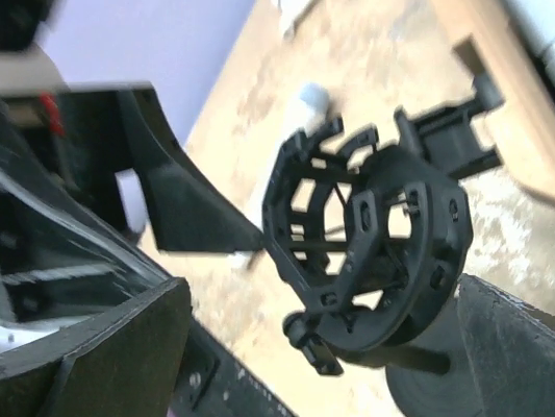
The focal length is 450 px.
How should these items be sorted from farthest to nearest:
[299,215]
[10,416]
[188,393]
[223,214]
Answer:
[188,393], [223,214], [299,215], [10,416]

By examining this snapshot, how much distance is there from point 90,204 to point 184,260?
0.429 meters

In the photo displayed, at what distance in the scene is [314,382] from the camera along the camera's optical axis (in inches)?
17.02

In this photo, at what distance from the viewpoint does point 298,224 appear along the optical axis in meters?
0.227

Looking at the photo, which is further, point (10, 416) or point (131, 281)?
point (131, 281)

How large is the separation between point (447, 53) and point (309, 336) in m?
0.369

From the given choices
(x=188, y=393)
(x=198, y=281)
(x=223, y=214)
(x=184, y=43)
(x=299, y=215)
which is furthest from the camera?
(x=184, y=43)

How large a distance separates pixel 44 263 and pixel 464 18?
23.8 centimetres

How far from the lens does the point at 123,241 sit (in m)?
0.194

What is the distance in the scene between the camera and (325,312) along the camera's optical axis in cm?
19.6

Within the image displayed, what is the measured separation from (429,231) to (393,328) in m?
0.042

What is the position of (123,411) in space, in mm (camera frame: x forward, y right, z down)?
(97, -33, 43)

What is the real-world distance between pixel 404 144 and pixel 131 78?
0.624 m

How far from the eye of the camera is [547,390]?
79 millimetres

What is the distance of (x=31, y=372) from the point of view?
7.1 cm

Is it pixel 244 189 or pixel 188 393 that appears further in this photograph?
pixel 244 189

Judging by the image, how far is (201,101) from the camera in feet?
2.781

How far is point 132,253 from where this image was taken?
193mm

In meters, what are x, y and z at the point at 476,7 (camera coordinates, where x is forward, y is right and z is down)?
(0.233, 0.105, -0.106)

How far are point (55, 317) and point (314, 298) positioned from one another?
0.115 metres

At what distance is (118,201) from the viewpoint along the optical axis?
269mm

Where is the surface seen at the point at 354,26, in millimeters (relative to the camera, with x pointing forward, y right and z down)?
(577, 99, -230)

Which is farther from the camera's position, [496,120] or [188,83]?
[188,83]
